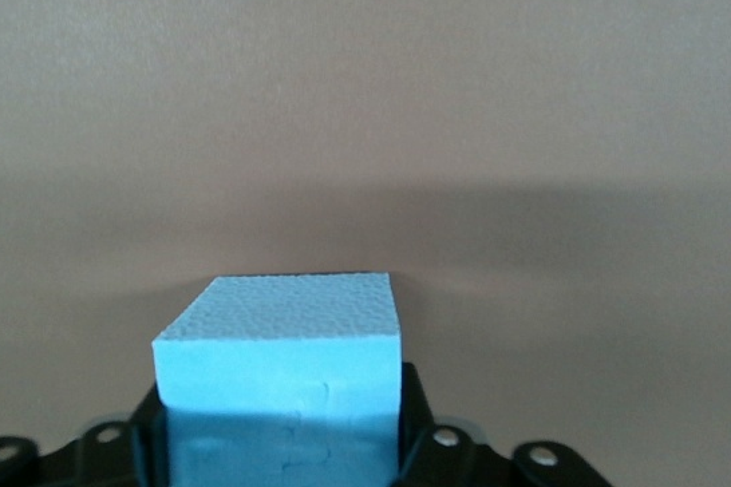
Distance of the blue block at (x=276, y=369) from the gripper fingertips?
About 45 mm
